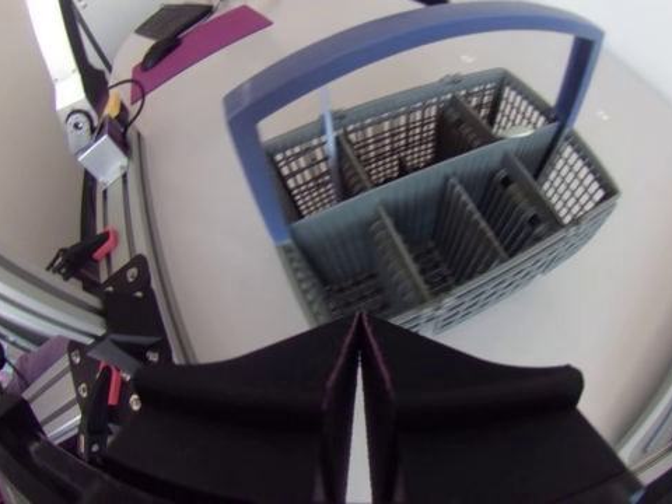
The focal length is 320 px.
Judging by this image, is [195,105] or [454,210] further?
[195,105]

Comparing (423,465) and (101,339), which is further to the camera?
(101,339)

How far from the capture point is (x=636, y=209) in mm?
254

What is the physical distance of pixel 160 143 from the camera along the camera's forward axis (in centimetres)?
43.0

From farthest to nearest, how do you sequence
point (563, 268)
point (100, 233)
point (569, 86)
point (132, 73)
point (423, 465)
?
1. point (132, 73)
2. point (100, 233)
3. point (563, 268)
4. point (569, 86)
5. point (423, 465)

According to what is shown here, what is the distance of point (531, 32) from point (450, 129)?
0.467m

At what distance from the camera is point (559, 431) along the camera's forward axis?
1.36 inches

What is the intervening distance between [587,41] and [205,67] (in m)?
0.617

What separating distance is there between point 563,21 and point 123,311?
366mm

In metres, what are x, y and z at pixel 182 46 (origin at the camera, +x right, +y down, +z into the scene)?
(-0.385, -0.485, 0.588)

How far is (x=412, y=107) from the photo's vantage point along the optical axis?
0.768ft

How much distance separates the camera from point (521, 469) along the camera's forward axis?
3.1 centimetres

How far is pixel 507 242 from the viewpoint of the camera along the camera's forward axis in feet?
0.722

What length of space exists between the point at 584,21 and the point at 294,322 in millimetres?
315

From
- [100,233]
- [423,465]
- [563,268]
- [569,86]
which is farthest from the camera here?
[100,233]

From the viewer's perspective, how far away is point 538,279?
0.834 ft

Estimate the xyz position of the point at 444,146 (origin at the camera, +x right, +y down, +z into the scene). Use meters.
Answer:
(0.093, -0.091, 0.253)

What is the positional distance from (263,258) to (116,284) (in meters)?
0.164

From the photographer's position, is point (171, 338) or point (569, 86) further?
point (171, 338)

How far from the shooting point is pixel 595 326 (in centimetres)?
22.2

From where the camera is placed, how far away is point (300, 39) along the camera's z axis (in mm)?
490

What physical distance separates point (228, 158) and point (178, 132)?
0.456ft

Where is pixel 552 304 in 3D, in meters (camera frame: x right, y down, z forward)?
(0.197, 0.051, 0.241)
